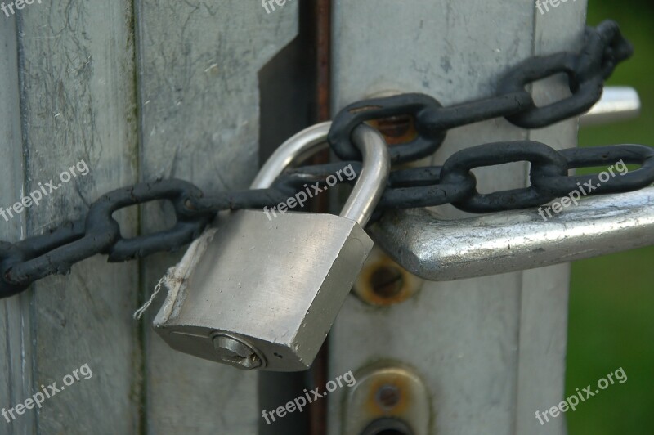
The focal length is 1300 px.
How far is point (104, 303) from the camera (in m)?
0.385
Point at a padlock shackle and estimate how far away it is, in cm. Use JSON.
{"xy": [317, 144], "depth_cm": 38.4}
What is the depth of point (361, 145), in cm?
37.5
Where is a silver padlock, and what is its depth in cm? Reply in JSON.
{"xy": [276, 272], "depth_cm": 36.0}
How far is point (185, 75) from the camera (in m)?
0.374
